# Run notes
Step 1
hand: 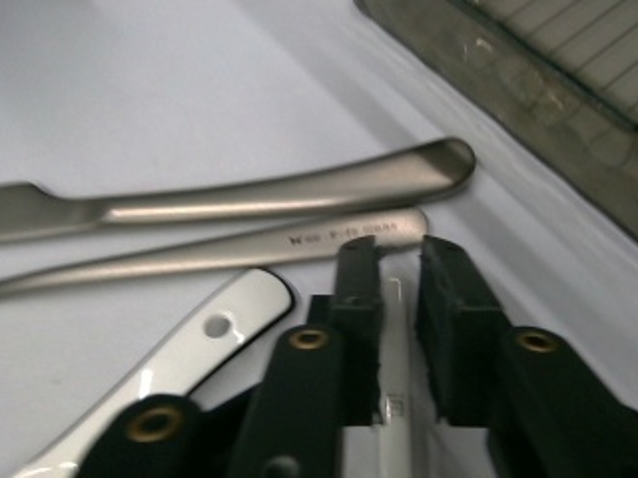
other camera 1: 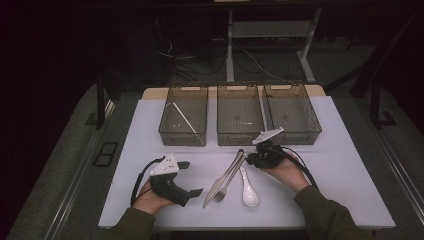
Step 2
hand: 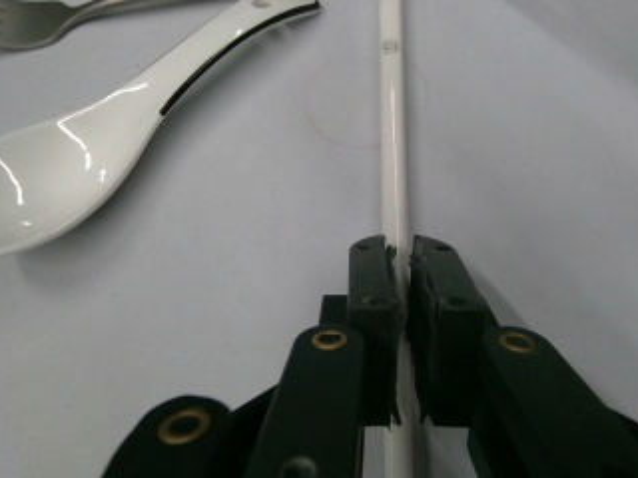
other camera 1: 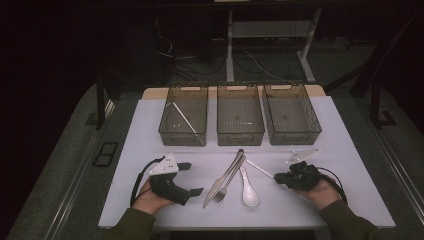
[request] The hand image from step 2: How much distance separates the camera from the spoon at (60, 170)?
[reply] roughly 13.8 cm
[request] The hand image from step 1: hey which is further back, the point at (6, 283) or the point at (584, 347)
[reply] the point at (6, 283)
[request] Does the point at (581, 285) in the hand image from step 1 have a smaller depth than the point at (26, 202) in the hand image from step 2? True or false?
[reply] true
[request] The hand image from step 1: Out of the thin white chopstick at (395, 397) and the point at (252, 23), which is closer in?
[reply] the thin white chopstick at (395, 397)
